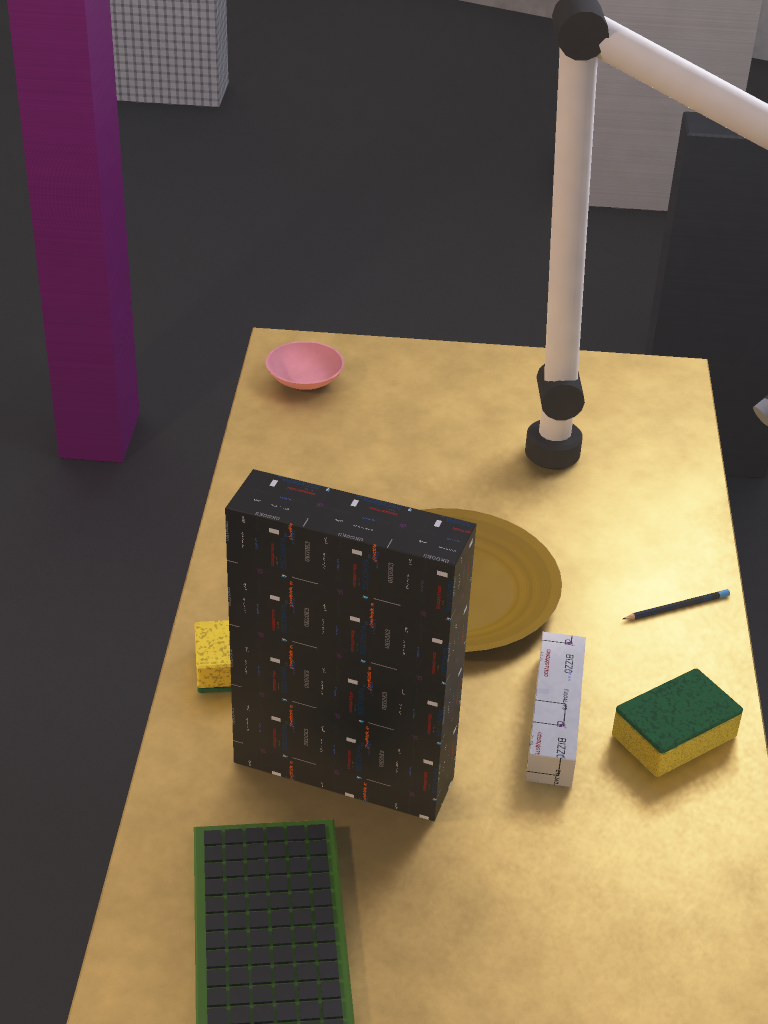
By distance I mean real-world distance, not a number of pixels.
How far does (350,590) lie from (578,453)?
0.659 m

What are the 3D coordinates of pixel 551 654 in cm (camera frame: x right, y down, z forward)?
(17.2, 14.6, 163.9)

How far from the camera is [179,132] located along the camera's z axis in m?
4.378

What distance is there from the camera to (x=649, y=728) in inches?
61.36

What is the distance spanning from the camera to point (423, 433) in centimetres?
200.6

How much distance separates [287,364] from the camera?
6.915 ft

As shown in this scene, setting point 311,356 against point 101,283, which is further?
point 101,283

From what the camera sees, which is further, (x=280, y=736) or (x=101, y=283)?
(x=101, y=283)

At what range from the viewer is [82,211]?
283.7 cm

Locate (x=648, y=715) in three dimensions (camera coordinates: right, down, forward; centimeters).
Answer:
(26.0, 20.0, 157.3)

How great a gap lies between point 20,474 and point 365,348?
3.962 ft

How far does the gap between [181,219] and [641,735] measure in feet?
8.902

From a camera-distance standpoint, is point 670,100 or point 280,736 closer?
point 280,736

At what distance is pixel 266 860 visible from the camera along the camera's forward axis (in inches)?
56.97

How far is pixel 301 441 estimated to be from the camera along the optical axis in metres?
1.983

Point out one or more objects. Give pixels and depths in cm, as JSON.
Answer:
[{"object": "box", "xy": [347, 640], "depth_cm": 140.6}, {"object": "pencil", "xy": [678, 604], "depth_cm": 175.5}]

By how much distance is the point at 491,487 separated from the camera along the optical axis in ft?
6.307

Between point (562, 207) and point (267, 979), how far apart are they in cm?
88.3
